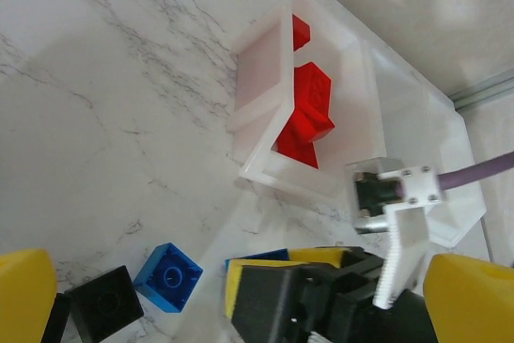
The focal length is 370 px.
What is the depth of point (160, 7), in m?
0.333
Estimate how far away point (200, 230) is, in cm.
28.4
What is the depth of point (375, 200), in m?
0.191
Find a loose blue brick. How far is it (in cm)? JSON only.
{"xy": [168, 274], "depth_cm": 23.5}
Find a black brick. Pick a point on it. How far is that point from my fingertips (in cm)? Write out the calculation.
Where the fingertips would meet: at (239, 271), depth ≈ 9.5 cm
Black brick: at (104, 303), depth ≈ 20.4 cm
Forward = object depth - fingertip depth = 20.4 - 9.5 = 10.9 cm
Right of the fingertips ≈ -7.4 cm
Down from the fingertips ≈ 5.2 cm
Distance = sqrt(forward^2 + right^2 + down^2) = sqrt(10.9^2 + (-7.4)^2 + 5.2^2) = 14.2 cm
